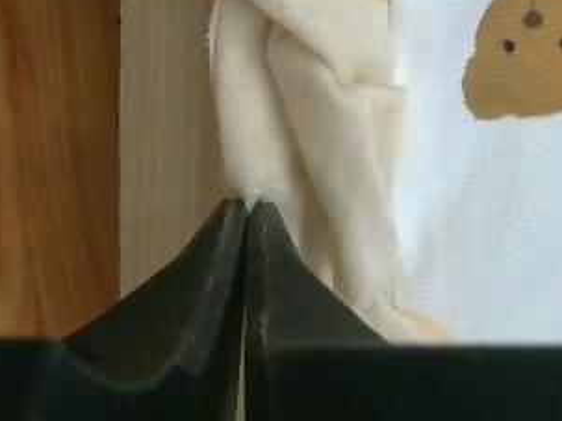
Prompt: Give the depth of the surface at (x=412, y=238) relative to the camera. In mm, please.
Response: roughly 156mm

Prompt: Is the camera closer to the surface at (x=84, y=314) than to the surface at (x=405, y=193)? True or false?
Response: false

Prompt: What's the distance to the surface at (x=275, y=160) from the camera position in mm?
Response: roughly 143mm

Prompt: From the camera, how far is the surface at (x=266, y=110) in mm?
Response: roughly 141mm

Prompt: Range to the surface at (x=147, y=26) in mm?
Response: roughly 159mm

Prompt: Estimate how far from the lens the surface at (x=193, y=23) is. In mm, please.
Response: roughly 151mm

